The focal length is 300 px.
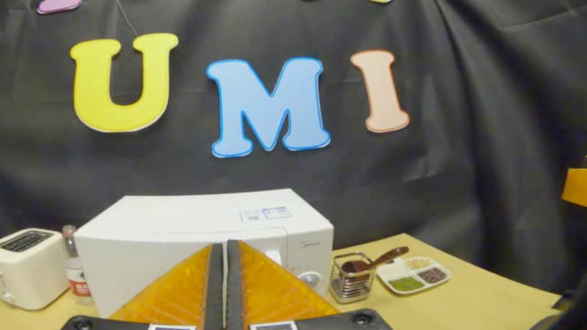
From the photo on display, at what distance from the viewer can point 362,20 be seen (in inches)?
38.35

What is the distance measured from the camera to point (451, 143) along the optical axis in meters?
1.061

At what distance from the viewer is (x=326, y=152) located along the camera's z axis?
925 millimetres

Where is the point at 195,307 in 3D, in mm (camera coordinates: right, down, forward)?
(-32, 64, 96)

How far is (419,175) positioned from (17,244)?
1.223 metres

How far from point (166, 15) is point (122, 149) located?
1.701 ft

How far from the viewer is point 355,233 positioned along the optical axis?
0.956 m

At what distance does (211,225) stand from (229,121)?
17.36 inches

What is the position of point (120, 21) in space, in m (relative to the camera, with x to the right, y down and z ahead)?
(-0.543, -0.520, 0.710)

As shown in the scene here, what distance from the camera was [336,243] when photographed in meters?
0.943

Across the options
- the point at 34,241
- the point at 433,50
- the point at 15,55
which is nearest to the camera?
the point at 34,241

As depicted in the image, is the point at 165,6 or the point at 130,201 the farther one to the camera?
the point at 165,6

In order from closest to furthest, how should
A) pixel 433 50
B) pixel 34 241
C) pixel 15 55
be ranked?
pixel 34 241 < pixel 15 55 < pixel 433 50

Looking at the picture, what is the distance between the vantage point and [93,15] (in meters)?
0.672

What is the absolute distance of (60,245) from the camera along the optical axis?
1.782ft

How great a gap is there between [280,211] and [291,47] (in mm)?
620

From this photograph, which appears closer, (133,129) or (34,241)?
(34,241)

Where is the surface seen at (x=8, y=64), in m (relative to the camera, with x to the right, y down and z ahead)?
(-0.918, -0.333, 0.555)

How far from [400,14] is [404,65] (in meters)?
0.266

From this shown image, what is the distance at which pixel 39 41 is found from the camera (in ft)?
1.980

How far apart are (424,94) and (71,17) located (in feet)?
4.398

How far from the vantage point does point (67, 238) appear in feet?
1.605

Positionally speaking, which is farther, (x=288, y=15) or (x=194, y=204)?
(x=288, y=15)
